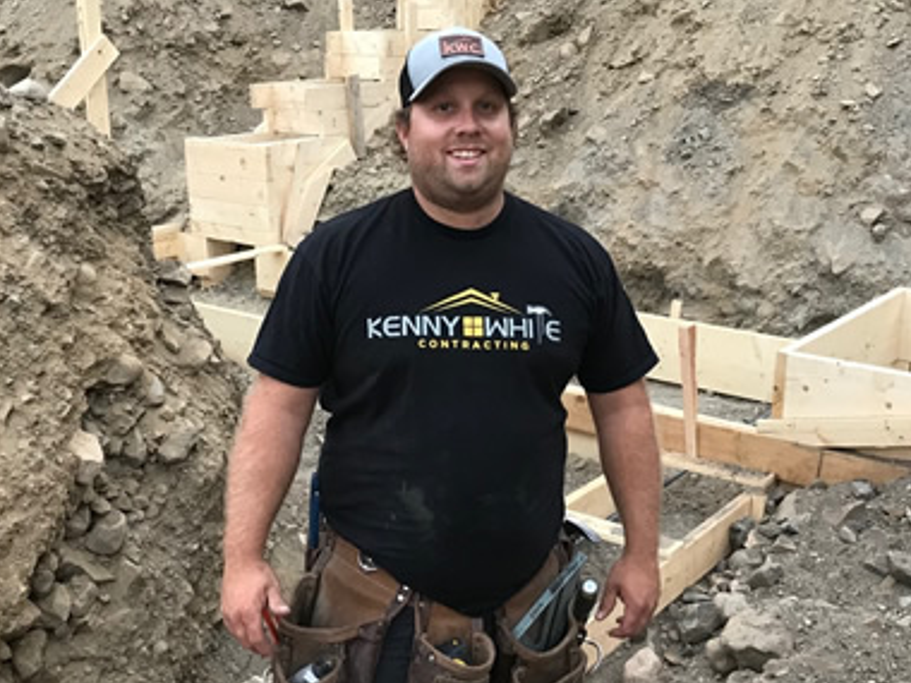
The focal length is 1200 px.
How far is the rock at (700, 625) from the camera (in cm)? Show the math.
Endpoints: (675, 621), (726, 621)
Physical size: about 21.4 cm
Apparent size = 726 - 675 = 51 px
Depth = focal length * physical size / apparent size = 1200 * 21.4 / 51 = 503.5 cm
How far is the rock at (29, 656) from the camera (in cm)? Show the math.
Endpoints: (34, 629), (23, 679)
Physical size: about 17.2 cm
Apparent size = sqrt((34 - 23)^2 + (679 - 629)^2) = 51 px
Depth = focal length * physical size / apparent size = 1200 * 17.2 / 51 = 404.7 cm
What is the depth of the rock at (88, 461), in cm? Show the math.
Endpoints: (78, 429), (91, 484)
Physical size: about 19.8 cm
Apparent size = sqrt((91 - 78)^2 + (484 - 429)^2) = 57 px
Depth = focal length * physical size / apparent size = 1200 * 19.8 / 57 = 416.8 cm
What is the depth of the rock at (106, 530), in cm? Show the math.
Endpoints: (112, 510), (111, 555)
Physical size: about 16.2 cm
Apparent size = sqrt((112 - 111)^2 + (555 - 510)^2) = 45 px
Depth = focal length * physical size / apparent size = 1200 * 16.2 / 45 = 432.0 cm
